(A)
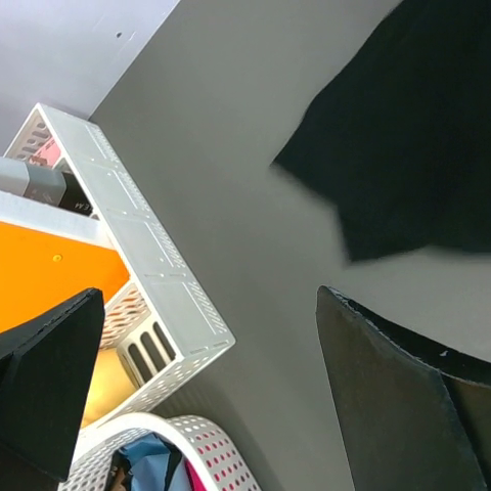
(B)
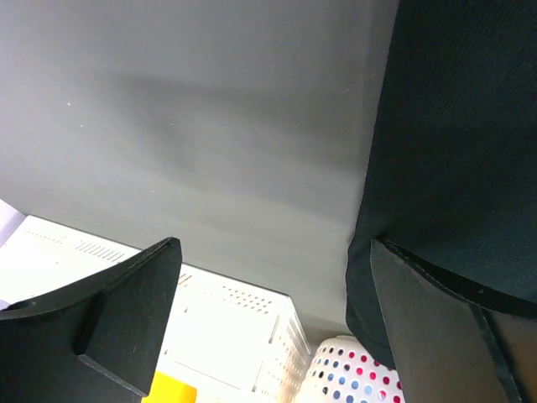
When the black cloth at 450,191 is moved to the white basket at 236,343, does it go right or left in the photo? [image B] left
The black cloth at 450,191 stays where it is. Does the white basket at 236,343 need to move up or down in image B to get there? up
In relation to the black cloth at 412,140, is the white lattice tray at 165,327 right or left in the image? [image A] left
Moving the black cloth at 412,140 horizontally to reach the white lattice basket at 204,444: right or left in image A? left
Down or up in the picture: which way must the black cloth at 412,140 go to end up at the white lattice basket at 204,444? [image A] down
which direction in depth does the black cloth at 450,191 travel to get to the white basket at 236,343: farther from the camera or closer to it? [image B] farther
